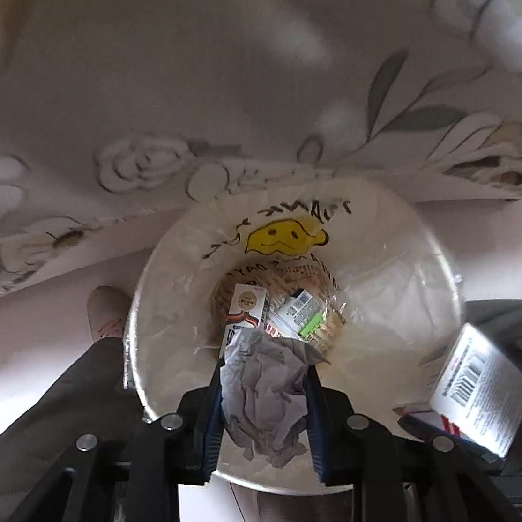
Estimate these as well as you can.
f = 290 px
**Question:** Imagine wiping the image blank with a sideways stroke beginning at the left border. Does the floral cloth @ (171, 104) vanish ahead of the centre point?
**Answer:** yes

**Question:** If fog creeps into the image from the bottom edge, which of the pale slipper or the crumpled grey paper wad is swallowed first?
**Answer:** the crumpled grey paper wad

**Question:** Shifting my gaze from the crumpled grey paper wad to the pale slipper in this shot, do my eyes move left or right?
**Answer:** left

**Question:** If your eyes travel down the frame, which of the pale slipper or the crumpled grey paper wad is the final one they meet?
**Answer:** the crumpled grey paper wad

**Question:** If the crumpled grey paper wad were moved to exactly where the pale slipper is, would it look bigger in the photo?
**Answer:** no

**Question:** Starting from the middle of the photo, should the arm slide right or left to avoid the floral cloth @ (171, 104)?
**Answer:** right

